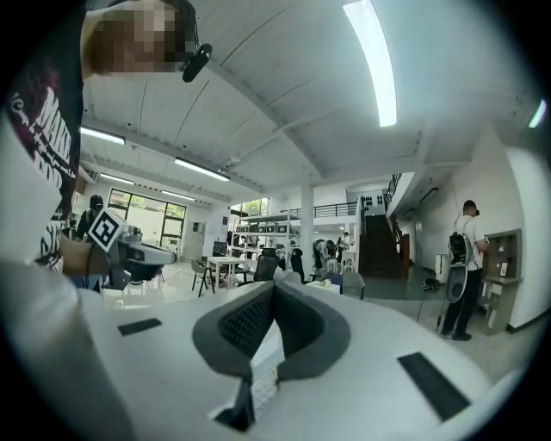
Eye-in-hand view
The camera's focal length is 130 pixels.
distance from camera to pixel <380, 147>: 1.68 metres.
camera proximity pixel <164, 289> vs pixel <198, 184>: Pixel <164, 289>.
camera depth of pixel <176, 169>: 2.78 metres.
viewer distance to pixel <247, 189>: 3.92 metres.
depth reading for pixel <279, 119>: 1.47 metres.
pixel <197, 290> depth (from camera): 2.39 metres.
